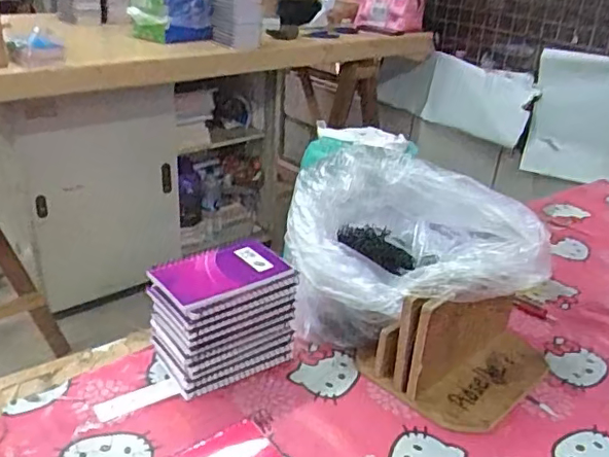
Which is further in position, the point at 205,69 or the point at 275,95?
the point at 275,95

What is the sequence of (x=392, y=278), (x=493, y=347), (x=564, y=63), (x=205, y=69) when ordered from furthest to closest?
(x=564, y=63) > (x=205, y=69) > (x=493, y=347) > (x=392, y=278)

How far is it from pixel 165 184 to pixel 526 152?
3.825 feet

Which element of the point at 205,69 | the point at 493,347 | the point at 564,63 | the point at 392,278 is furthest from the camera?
the point at 564,63

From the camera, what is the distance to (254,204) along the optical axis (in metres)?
2.221

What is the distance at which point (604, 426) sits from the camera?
0.598 m

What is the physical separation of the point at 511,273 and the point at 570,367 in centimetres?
17.1

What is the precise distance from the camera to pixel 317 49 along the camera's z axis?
1817 mm

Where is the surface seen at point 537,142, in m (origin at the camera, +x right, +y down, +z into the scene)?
(0.744, -0.274, 1.872)

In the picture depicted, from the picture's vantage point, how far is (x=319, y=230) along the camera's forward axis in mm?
665

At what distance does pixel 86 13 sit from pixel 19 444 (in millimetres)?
1551

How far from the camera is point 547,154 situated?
184.9 cm

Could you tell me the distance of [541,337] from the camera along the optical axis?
721mm

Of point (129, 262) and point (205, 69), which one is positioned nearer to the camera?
point (205, 69)

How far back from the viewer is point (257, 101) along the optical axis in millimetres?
1962

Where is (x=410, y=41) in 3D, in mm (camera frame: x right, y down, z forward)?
(377, -662, 2077)

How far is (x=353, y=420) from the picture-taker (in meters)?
0.589

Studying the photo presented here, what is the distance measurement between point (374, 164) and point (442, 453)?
361mm

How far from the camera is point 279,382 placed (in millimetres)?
632

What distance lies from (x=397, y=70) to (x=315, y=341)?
5.501ft

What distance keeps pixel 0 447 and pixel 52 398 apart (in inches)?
2.79

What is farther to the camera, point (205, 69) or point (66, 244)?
point (66, 244)

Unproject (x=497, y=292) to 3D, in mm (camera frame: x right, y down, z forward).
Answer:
(198, 66, 601)
